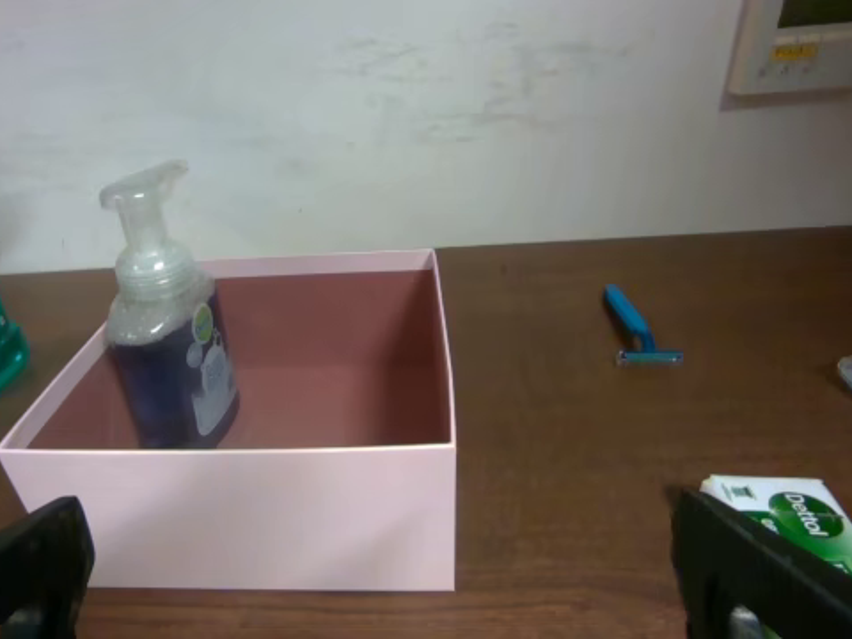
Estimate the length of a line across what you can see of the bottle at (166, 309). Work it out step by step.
Real size ≈ 6.1 cm
Opposite edges: (106, 323), (215, 298)
Size in the image = sqrt((215 - 106)^2 + (323 - 298)^2) = 112 px
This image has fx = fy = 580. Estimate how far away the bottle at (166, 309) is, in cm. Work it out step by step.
Depth = focal length * real size / size in the image = 580 * 6.1 / 112 = 31.6 cm
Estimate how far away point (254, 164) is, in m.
0.586
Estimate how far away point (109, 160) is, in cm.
58.7
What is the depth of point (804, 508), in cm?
26.0
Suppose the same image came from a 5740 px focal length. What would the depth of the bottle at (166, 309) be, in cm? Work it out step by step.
Depth = focal length * real size / size in the image = 5740 * 6.1 / 112 = 312.6 cm
